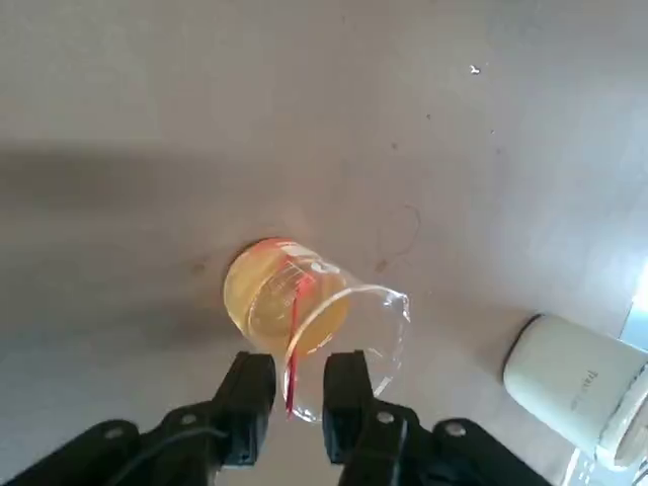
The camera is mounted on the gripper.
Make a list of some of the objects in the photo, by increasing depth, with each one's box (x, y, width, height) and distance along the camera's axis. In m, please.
clear plastic cup: [224, 238, 185, 184], 0.197 m
red stir stick: [286, 273, 28, 145], 0.203 m
white cup: [503, 315, 145, 155], 0.405 m

